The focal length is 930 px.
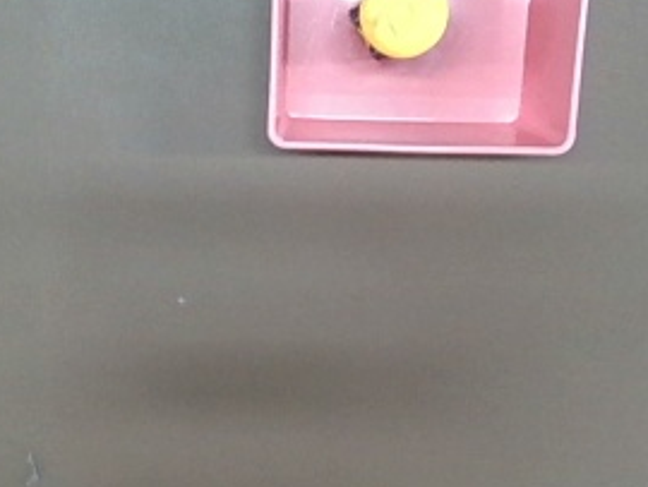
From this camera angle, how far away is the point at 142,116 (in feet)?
1.664

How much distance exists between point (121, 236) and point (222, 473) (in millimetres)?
155

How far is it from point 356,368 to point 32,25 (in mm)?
262

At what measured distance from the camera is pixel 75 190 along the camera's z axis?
51.2cm

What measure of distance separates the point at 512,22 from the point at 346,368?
0.210m

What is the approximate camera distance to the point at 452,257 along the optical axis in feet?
1.754

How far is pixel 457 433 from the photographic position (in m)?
0.554

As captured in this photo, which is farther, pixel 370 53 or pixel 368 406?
pixel 368 406

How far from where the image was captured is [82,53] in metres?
0.499

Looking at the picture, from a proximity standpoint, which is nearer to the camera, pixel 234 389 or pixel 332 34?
pixel 332 34

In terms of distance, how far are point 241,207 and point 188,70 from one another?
79 millimetres

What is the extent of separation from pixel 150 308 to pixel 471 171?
0.643 ft

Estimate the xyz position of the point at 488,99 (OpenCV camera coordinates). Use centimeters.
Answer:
(8.7, -7.7, 51.8)

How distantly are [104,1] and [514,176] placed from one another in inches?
9.52

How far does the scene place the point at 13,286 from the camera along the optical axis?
1.703ft

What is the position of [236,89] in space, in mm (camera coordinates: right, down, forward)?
(-48, -83, 508)

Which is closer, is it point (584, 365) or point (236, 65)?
point (236, 65)

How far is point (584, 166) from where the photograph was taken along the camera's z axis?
530mm

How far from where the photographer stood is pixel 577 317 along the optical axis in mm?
546

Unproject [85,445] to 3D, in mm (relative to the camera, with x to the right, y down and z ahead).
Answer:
(-143, 121, 540)

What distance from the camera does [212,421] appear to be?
0.542 m
